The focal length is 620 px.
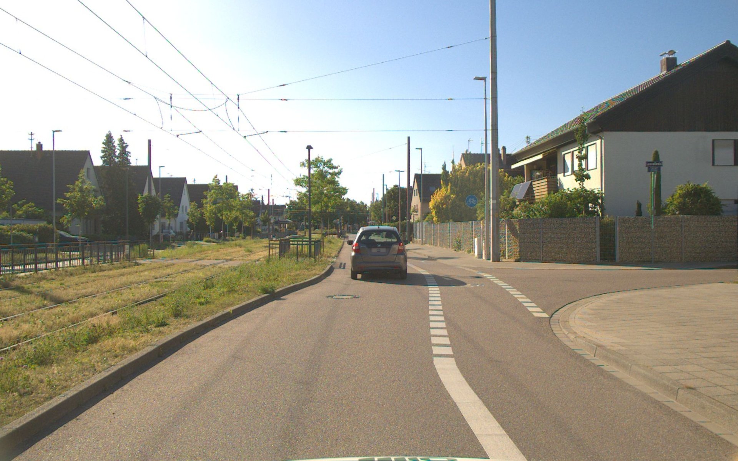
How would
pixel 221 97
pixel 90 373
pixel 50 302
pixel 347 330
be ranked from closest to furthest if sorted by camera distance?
pixel 90 373 → pixel 347 330 → pixel 50 302 → pixel 221 97

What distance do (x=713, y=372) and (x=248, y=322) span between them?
21.3 ft

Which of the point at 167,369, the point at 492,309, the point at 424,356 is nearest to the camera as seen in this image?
the point at 167,369

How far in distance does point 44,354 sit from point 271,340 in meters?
2.71

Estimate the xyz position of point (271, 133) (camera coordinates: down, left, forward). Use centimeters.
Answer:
(-416, 481, 2890)

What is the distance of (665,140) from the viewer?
2999 centimetres

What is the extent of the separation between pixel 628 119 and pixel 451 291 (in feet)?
63.7

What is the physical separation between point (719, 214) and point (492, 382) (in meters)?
22.8

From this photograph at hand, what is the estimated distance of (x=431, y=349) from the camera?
26.1 feet

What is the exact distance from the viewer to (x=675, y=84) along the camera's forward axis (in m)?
29.5

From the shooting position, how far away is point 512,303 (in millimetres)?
12638

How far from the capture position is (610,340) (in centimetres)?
823

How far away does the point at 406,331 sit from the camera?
9195mm

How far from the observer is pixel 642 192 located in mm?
29923

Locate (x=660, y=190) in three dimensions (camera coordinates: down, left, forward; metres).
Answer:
(-1.69, -13.79, 29.98)

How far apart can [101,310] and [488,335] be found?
710 centimetres

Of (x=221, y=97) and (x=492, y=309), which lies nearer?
(x=492, y=309)

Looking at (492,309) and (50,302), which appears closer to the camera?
(492,309)

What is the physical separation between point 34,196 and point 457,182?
4091 centimetres

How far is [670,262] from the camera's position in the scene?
24.8 m

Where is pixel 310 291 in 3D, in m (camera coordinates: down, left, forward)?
(1.46, 1.52, 14.60)

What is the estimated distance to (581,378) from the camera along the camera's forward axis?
658 cm

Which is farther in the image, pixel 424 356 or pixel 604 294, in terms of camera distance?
pixel 604 294
